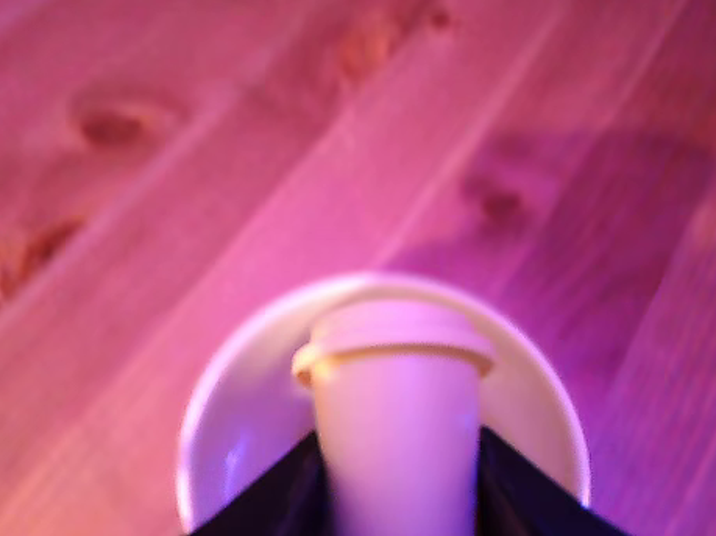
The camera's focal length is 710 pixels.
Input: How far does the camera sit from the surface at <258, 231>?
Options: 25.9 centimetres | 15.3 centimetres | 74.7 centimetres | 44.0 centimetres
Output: 25.9 centimetres
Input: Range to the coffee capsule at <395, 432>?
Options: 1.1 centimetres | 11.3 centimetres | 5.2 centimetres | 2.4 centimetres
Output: 11.3 centimetres
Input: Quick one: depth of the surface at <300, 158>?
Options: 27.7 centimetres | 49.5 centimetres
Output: 27.7 centimetres
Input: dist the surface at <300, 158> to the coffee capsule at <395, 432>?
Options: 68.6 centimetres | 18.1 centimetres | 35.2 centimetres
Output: 18.1 centimetres
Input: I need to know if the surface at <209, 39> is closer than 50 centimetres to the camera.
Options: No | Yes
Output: Yes
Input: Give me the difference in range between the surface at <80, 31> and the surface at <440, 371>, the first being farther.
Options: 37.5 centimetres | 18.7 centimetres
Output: 18.7 centimetres
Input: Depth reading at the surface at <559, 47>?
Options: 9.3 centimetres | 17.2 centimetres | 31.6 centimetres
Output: 31.6 centimetres
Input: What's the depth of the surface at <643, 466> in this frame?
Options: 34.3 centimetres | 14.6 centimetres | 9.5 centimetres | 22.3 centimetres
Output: 22.3 centimetres
